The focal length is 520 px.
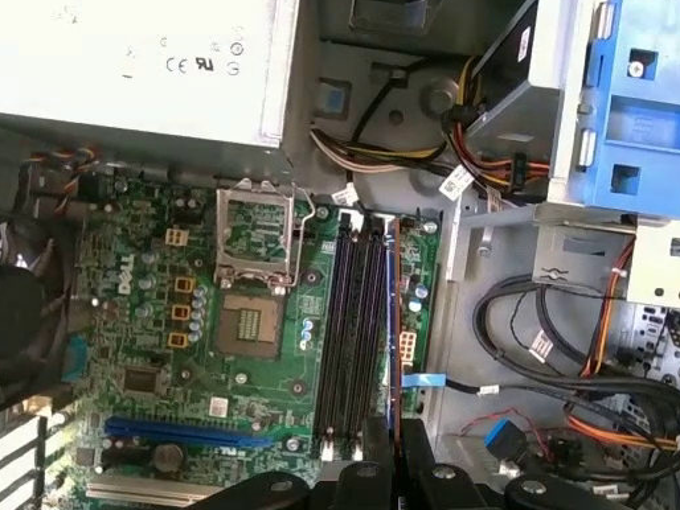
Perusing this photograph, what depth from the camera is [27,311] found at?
26.1cm

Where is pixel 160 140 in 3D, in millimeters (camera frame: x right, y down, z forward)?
(-75, -48, 222)

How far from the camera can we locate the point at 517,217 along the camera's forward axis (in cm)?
23.2

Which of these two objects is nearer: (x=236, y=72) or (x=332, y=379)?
(x=236, y=72)

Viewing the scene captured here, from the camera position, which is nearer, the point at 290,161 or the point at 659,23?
the point at 659,23

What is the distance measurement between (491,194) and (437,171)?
0.042 m

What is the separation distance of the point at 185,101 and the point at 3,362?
0.507ft

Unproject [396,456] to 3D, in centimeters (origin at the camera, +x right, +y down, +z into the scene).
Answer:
(1.5, 5.5, 14.0)

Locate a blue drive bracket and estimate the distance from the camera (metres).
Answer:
[642, 97], 0.191 metres

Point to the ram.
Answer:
(390, 333)

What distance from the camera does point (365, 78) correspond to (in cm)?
35.3

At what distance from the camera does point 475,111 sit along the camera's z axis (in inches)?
11.05

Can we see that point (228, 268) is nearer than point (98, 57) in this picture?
No

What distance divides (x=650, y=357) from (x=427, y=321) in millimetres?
150

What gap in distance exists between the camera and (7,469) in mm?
315

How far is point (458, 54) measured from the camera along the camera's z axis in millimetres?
334

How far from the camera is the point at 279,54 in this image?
0.663 feet

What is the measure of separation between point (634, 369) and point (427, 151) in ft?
0.684

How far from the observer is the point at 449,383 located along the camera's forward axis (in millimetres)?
344
